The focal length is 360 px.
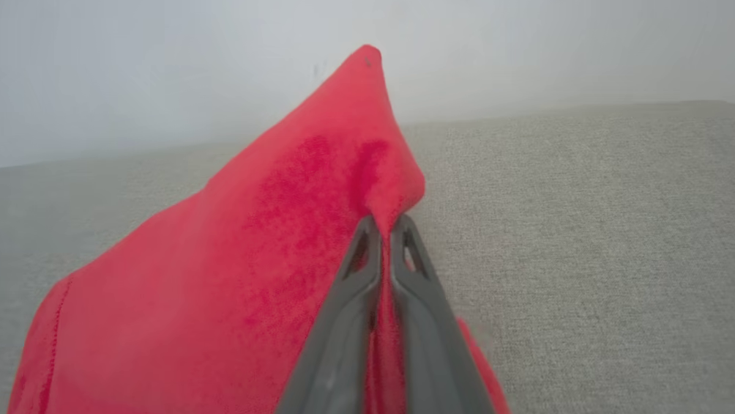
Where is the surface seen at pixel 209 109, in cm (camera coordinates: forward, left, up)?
(48.7, 20.8, 13.0)

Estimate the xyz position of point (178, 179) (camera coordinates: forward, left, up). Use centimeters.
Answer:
(29.0, 14.6, 2.2)

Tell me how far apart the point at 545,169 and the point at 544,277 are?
0.287 feet

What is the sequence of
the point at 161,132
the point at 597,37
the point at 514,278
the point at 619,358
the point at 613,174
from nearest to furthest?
the point at 619,358, the point at 514,278, the point at 613,174, the point at 597,37, the point at 161,132

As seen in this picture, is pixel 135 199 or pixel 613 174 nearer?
pixel 613 174

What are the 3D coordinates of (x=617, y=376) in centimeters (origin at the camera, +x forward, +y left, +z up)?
(14.6, -10.6, -7.2)

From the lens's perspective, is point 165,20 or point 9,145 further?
point 9,145

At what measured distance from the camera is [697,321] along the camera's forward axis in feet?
0.504

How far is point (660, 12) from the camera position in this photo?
33.1 cm

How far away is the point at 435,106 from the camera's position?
0.448 metres

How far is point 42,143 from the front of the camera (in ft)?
1.844

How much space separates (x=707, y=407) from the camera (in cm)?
13.2

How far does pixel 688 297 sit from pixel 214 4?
471 mm

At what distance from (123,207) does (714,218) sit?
1.271 feet

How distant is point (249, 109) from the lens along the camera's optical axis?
1.581ft

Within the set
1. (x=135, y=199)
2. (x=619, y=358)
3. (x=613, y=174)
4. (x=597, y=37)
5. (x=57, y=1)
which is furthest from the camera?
(x=57, y=1)

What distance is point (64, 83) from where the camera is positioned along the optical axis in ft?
1.576

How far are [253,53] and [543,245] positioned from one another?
1.253 feet

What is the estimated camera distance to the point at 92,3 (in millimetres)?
397

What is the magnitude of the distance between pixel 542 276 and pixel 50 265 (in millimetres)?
300

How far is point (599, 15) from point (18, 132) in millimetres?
796

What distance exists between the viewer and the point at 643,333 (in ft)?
0.507

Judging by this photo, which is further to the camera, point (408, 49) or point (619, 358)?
point (408, 49)
